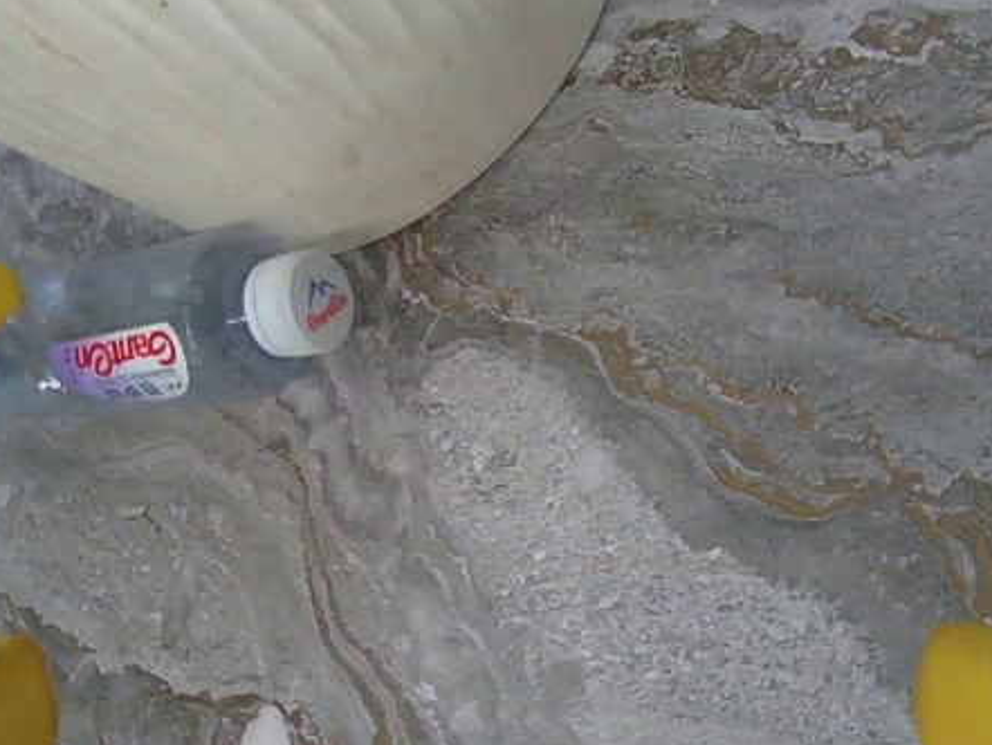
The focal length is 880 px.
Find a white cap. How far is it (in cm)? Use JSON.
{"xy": [299, 301], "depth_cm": 26.1}
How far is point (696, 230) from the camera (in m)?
0.24
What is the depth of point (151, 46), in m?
0.20
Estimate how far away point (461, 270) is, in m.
0.28
